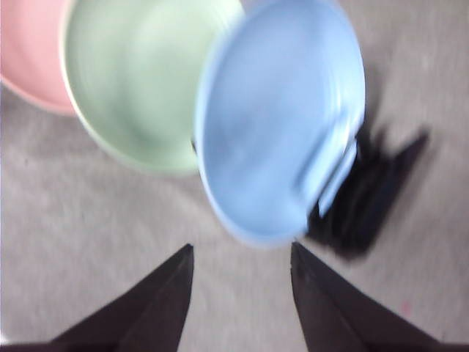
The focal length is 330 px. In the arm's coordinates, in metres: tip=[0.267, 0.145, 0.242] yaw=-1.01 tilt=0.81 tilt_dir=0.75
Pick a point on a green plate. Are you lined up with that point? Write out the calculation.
Green plate: pixel (134, 54)
Spot straight below the gripper: (282, 296)
Gap right in the image ≈ -0.122 m
Gap up in the image ≈ 0.206 m
Image right, in the arm's axes = (cos(yaw), sin(yaw)) = (cos(-1.01), sin(-1.01)) = (0.532, -0.847)
Image up, in the arm's axes = (-sin(yaw), cos(yaw)) = (0.847, 0.532)
Move = gap right * image right + gap up * image up = -0.122 * (0.532, -0.847) + 0.206 * (0.847, 0.532) = (0.110, 0.213) m
Goal = tip + move = (0.267, 0.145) + (0.110, 0.213) = (0.377, 0.358) m
Distance to move = sqrt(0.110^2 + 0.213^2) = 0.240 m
Lined up (within 0.02 m)? 0.240 >= 0.02, so no
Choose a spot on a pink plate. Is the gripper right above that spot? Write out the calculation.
Pink plate: pixel (30, 21)
Spot straight below the gripper: (282, 296)
Gap right in the image ≈ -0.270 m
Gap up in the image ≈ 0.291 m
Image right, in the arm's axes = (cos(yaw), sin(yaw)) = (cos(-1.01), sin(-1.01)) = (0.532, -0.847)
Image up, in the arm's axes = (-sin(yaw), cos(yaw)) = (0.847, 0.532)
Move = gap right * image right + gap up * image up = -0.270 * (0.532, -0.847) + 0.291 * (0.847, 0.532) = (0.103, 0.384) m
Goal = tip + move = (0.267, 0.145) + (0.103, 0.384) = (0.370, 0.529) m
Distance to move = sqrt(0.103^2 + 0.384^2) = 0.398 m
Lined up (within 0.02 m)? 0.398 >= 0.02, so no
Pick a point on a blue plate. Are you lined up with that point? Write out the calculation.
Blue plate: pixel (281, 103)
Spot straight below the gripper: (282, 296)
Gap right in the image ≈ 0.012 m
Gap up in the image ≈ 0.148 m
Image right, in the arm's axes = (cos(yaw), sin(yaw)) = (cos(-1.01), sin(-1.01)) = (0.532, -0.847)
Image up, in the arm's axes = (-sin(yaw), cos(yaw)) = (0.847, 0.532)
Move = gap right * image right + gap up * image up = 0.012 * (0.532, -0.847) + 0.148 * (0.847, 0.532) = (0.132, 0.069) m
Goal = tip + move = (0.267, 0.145) + (0.132, 0.069) = (0.399, 0.214) m
Distance to move = sqrt(0.132^2 + 0.069^2) = 0.149 m
Lined up (within 0.02 m)? 0.149 >= 0.02, so no
